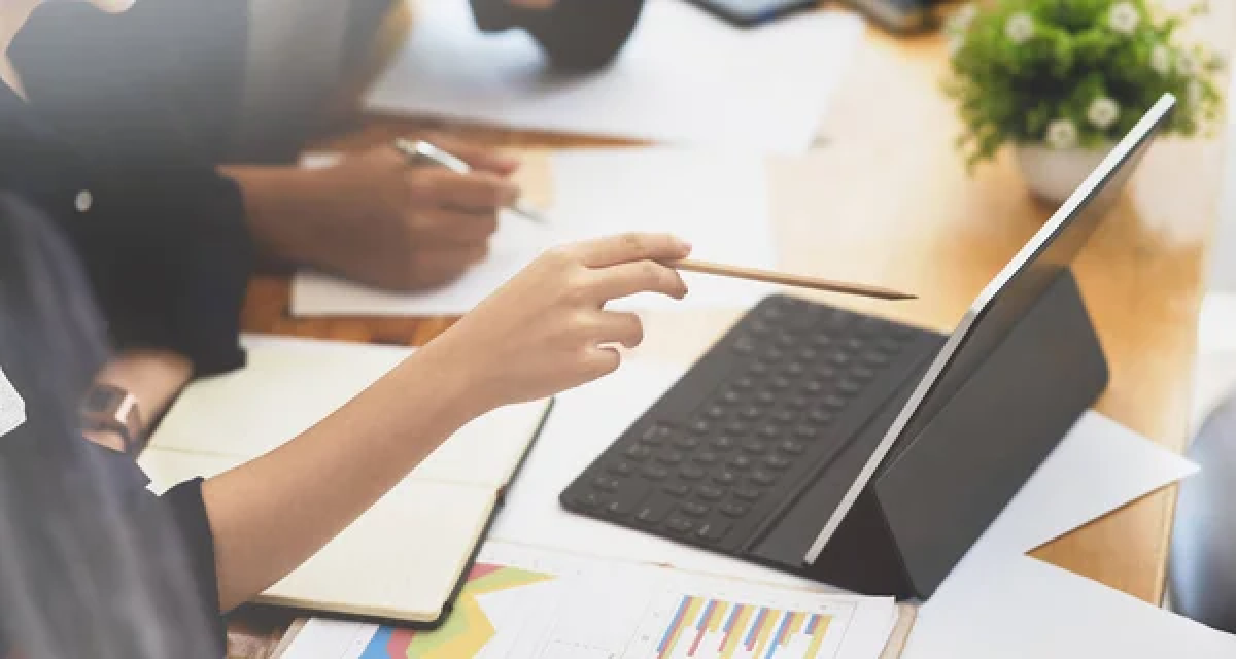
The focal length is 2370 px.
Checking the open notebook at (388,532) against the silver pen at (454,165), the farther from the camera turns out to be the silver pen.
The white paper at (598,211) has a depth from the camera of 1.50 m.
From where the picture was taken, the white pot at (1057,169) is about 1.46 m away.
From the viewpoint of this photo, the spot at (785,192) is 1.52 m away.
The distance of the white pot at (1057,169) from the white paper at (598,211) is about 0.29 m.
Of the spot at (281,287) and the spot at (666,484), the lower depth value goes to the spot at (666,484).
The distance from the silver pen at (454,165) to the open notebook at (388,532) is 0.32 m.
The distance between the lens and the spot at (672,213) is 1.49 m.
